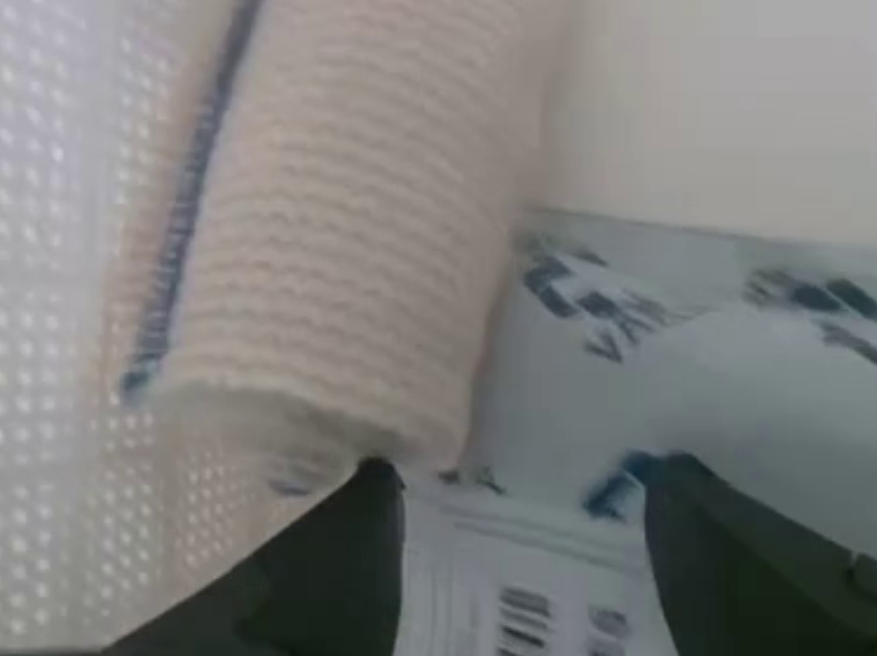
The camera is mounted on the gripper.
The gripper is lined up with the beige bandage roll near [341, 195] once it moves three centimetres left and four centimetres up.
